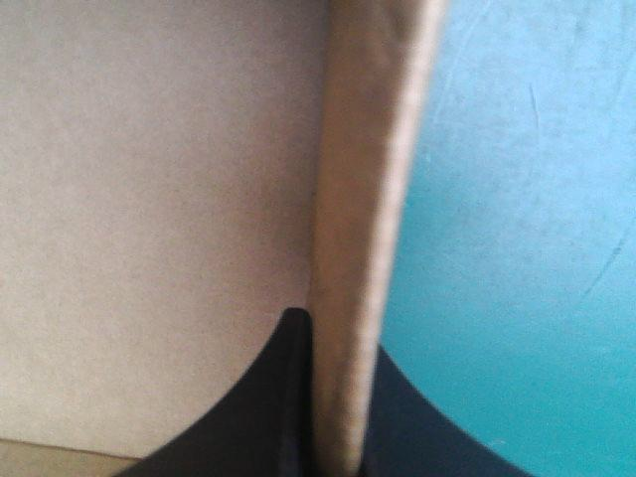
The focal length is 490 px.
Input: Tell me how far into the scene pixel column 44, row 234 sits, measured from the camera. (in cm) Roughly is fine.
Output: 15 centimeters
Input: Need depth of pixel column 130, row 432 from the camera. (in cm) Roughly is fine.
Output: 17 centimeters
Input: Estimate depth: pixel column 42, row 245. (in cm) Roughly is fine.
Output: 15 centimeters
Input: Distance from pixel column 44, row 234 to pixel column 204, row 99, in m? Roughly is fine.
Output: 0.07 meters
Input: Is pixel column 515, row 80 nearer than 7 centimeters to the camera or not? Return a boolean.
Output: false
